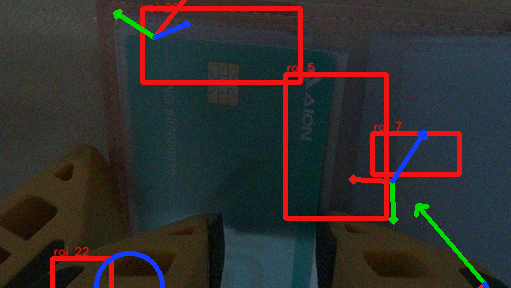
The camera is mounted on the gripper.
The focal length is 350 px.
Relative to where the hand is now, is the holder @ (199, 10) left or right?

left

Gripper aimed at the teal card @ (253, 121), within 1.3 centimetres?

nope

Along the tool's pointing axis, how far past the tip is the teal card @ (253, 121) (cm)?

1.1

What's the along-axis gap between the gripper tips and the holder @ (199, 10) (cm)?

2.7

